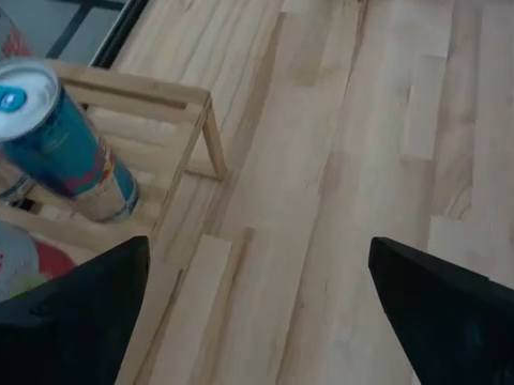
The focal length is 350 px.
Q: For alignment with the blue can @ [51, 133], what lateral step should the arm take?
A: Left 11 centimetres
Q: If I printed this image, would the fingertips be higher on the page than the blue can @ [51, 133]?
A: No
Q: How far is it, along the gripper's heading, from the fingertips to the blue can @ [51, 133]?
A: About 9 centimetres
